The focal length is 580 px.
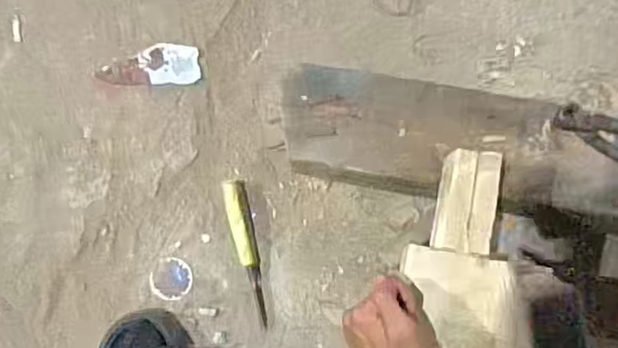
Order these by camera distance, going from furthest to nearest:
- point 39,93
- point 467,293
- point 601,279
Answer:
point 39,93
point 601,279
point 467,293

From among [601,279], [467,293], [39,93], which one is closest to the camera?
[467,293]

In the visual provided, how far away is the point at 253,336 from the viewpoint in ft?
2.284

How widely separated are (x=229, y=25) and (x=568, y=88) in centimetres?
42.9

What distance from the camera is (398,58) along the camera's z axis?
77.2 cm

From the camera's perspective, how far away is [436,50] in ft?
2.534

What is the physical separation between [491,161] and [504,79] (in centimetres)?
19.7

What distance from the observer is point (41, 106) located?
2.504 ft

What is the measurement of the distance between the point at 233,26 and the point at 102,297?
0.393 metres

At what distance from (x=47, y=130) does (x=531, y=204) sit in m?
0.606

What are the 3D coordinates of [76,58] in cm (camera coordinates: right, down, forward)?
(-31.5, -15.3, 77.6)

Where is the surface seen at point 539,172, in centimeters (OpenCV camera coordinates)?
(24.6, 0.3, 66.2)

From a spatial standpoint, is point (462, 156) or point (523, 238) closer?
point (462, 156)

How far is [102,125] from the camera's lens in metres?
0.752

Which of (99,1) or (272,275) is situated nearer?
(272,275)

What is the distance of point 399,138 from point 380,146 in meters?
0.022

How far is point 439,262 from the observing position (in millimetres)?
579

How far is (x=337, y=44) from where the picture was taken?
0.786 meters

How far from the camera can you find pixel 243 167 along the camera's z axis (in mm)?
745

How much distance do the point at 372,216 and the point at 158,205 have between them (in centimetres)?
26.9

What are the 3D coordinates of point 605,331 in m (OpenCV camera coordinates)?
(0.337, 0.184, 0.685)

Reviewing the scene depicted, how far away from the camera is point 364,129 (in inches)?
26.62

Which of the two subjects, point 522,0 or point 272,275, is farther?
point 522,0
